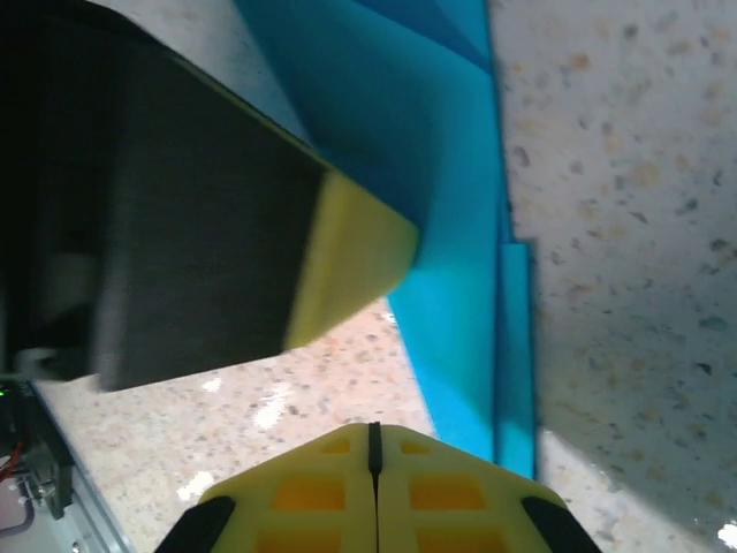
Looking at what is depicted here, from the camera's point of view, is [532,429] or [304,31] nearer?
[532,429]

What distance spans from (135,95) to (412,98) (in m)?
0.07

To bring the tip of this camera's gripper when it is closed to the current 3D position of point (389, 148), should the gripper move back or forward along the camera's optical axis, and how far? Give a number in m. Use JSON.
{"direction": "forward", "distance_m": 0.021}

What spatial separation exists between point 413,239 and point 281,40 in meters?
0.08

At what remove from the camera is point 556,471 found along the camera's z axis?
0.10 m

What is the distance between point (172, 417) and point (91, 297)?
16.0cm

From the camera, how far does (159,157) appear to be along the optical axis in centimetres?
6.6

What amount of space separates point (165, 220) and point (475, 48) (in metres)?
0.07

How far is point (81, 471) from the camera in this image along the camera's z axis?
327 mm

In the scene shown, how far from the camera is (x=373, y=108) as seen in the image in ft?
0.38

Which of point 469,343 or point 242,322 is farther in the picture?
point 469,343

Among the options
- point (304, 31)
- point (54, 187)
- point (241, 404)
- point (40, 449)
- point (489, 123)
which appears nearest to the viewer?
point (54, 187)

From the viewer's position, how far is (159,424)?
0.746 ft

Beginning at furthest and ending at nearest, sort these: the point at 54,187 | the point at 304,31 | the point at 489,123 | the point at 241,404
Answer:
the point at 241,404, the point at 304,31, the point at 489,123, the point at 54,187

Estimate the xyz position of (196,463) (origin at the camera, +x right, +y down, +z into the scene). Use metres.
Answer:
(-0.081, 0.085, 0.209)

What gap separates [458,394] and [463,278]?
29mm

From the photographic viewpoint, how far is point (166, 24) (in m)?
0.17

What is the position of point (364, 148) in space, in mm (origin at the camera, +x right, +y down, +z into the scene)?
(-2, -35, 119)

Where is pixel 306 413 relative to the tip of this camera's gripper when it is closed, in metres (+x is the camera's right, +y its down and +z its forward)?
(-0.023, 0.010, 0.058)

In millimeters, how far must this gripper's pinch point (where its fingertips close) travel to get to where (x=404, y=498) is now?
31

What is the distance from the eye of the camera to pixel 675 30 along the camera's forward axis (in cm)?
7.5

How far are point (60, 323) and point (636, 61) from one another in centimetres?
11.2

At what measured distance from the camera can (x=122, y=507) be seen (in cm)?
28.3

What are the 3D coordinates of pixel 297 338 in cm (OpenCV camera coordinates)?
(-1.4, 1.1, 8.6)

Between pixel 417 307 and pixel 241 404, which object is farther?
pixel 241 404

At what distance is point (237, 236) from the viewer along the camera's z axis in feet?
0.24

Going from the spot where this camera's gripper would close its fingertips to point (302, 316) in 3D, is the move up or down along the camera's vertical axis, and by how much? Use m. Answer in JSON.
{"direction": "up", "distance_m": 0.028}
